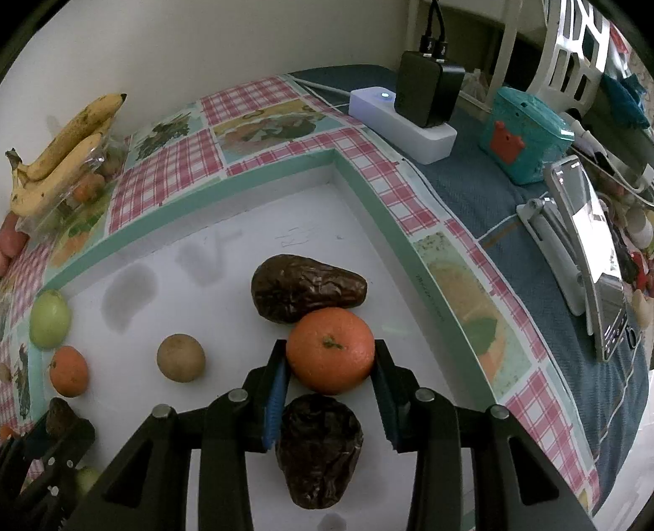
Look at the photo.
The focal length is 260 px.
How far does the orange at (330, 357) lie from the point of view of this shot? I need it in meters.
0.096 m

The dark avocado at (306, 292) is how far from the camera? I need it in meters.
0.115 m

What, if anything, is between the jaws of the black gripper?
An orange citrus fruit.

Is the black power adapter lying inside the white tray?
No, it's outside the tray.

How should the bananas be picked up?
Lift them gently with a light grip so the soft fruit doesn't bruise.

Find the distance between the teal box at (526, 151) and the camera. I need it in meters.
0.173 m

